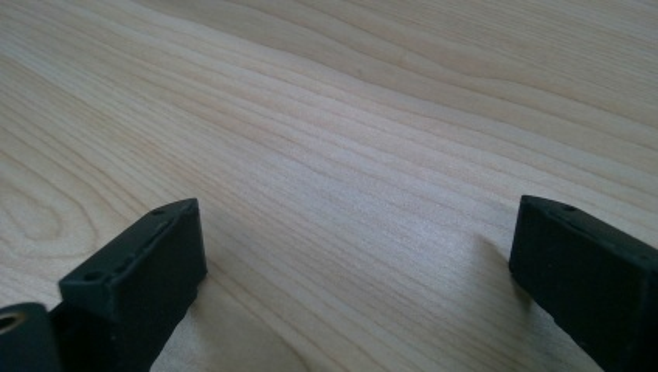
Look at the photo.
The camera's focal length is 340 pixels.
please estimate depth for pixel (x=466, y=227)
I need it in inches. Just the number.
4.2

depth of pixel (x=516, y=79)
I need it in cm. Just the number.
13.5

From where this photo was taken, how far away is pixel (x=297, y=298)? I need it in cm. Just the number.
9.8

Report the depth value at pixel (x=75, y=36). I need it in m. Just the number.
0.146

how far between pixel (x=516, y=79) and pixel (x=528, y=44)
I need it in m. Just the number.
0.023

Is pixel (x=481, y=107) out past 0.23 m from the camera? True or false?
False

